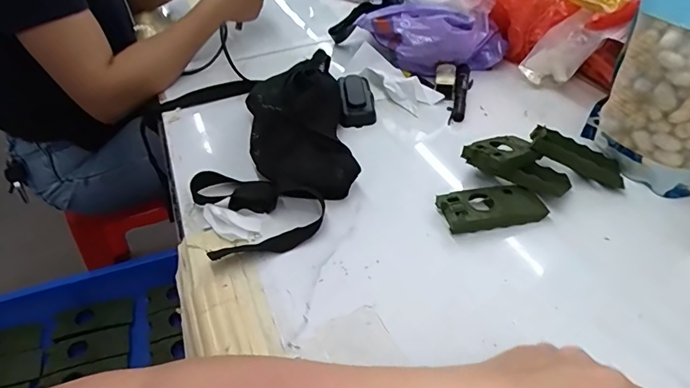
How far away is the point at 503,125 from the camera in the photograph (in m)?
0.61

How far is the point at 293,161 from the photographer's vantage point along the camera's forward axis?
0.51 m

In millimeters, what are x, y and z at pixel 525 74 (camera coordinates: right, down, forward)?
(263, -175, 667)

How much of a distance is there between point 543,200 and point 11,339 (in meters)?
0.71

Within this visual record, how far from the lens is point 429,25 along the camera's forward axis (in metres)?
0.66

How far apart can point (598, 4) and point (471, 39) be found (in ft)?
0.53

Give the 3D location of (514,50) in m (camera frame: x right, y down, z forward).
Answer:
(0.260, -0.221, 0.702)

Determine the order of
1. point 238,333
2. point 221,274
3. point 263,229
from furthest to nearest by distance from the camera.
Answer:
1. point 263,229
2. point 221,274
3. point 238,333

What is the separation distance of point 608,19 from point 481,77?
18.3 centimetres

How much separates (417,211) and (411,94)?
218 mm

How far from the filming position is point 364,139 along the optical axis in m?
0.59

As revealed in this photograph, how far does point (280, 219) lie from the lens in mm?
480

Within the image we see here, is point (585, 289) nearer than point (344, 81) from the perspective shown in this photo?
Yes

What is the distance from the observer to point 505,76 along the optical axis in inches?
27.63

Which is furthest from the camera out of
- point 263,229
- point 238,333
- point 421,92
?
point 421,92

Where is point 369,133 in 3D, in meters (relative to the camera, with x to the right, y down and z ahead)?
(0.033, -0.082, 0.607)

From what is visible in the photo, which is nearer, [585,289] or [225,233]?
[585,289]

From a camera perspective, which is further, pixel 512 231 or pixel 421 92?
pixel 421 92

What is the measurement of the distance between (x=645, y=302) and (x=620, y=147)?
18.5cm

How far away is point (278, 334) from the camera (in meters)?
0.38

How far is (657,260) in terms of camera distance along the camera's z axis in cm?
43.0

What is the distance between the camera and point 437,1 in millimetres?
643

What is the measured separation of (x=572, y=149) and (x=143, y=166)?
28.82 inches
